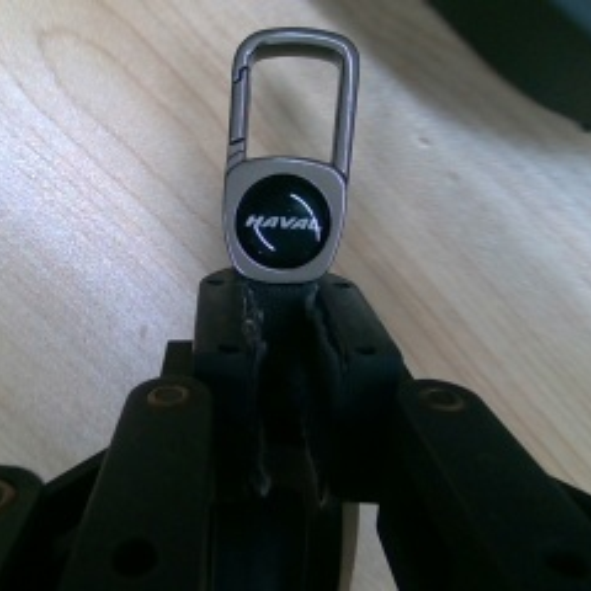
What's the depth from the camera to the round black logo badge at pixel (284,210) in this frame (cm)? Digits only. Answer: 8.8
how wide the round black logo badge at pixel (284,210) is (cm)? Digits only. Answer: 1.5
